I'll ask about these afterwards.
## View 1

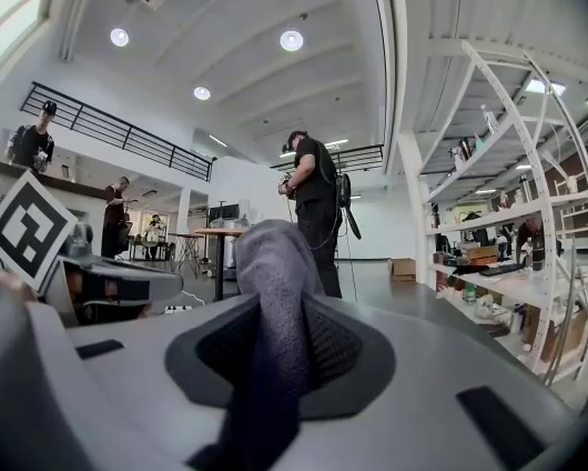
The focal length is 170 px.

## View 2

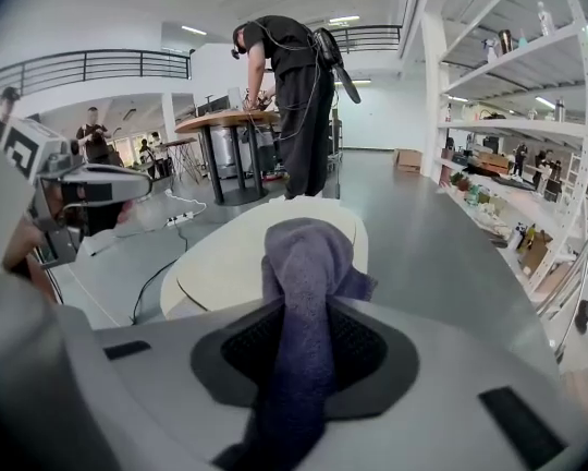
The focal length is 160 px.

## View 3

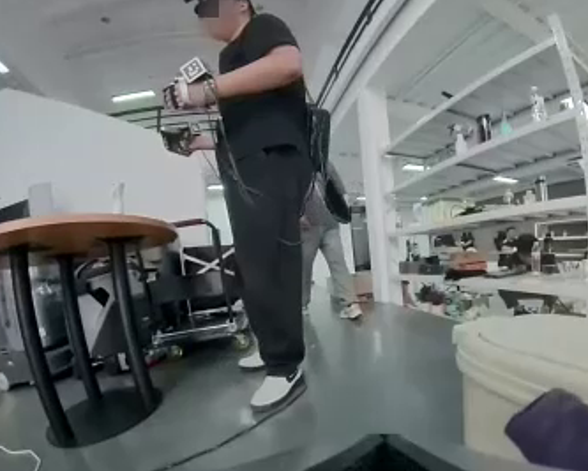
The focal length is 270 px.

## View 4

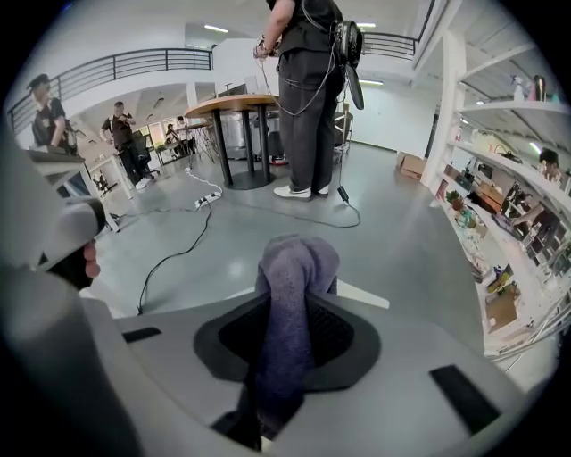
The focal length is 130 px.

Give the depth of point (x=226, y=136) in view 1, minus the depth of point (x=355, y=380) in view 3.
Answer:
484 centimeters
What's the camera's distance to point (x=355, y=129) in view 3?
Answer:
380 centimeters
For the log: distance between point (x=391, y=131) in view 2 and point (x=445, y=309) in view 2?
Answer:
555 centimeters
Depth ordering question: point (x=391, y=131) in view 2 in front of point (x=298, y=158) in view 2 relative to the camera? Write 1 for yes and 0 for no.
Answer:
0
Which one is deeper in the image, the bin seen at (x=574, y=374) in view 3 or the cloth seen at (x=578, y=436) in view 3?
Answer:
The bin
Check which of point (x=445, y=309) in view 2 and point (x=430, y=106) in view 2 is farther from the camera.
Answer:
Point (x=430, y=106) in view 2
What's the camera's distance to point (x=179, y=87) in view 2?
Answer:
310 centimeters
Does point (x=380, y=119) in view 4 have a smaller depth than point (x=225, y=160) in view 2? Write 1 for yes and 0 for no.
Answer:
0
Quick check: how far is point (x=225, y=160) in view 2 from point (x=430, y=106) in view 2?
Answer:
297 centimeters
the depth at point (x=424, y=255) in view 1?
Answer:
205 centimeters
